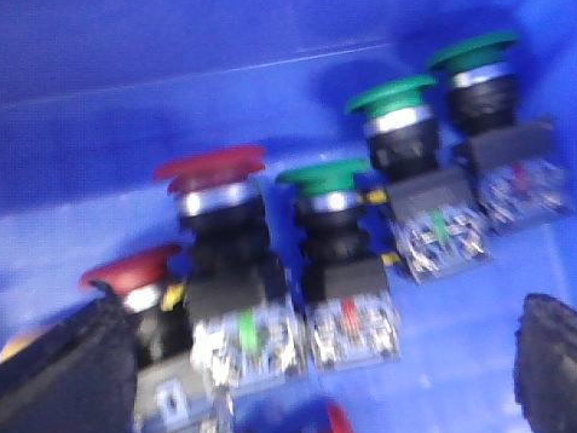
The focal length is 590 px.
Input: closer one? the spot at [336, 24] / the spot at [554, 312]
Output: The spot at [554, 312].
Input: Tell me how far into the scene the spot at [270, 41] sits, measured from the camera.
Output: 233 mm.
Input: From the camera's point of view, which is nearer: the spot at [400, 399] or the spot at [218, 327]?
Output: The spot at [218, 327].
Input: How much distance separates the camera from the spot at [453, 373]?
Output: 251 mm.
